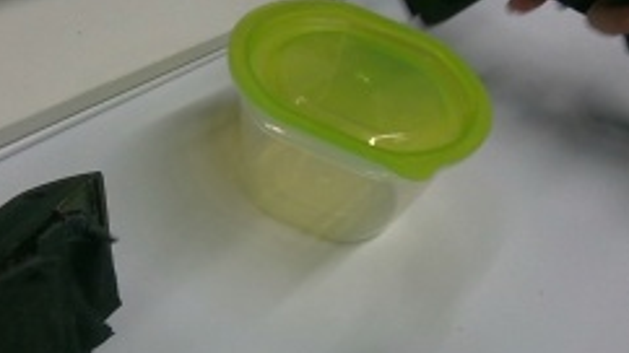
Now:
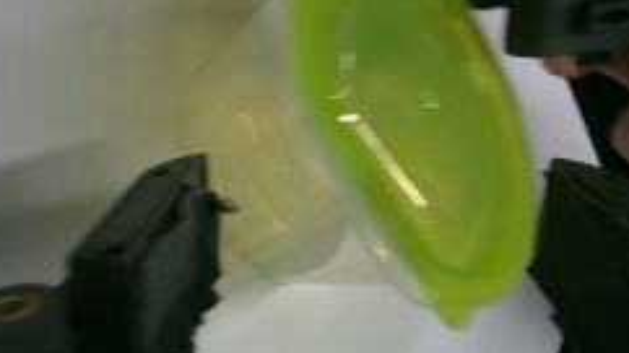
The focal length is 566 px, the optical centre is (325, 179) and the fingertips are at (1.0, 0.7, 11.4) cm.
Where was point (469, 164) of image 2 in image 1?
[421, 93]
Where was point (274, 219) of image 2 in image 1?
[333, 211]
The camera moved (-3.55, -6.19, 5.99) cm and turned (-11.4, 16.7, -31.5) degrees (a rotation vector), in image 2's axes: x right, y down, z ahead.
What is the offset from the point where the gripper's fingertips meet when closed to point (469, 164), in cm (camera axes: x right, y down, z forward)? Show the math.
Match in image 1: (421, 93)
Lens distortion: small
With the camera's turn undone = (421, 93) rotated by (11.4, -16.7, 31.5) degrees = (326, 1)
Parallax in y = 1 - 164 = -163 px
Pixels from centre = 1 - 179 = -178 px
Depth = (focal length · move down - pixels from centre · move ahead) / parallax = (566 · (-6.19) - (-178) · 5.99) / (-163) = (-3503.54 - (-1066.22)) / (-163) = -2437.32 / (-163) = 15.0 cm
Right of the camera = (x - centre x) · depth / focal length = (469 - 325) · 15.0 / 566 = 3.8 cm
Down from the camera = (y - centre y) · depth / focal length = (164 - 179) · 15.0 / 566 = -0.4 cm
Offset = (right, down, depth) - fingertips = (3.8, -0.4, 15.0) - (1.0, 0.7, 11.4) = (2.8, -1.1, 3.6) cm
Between the fingers? no
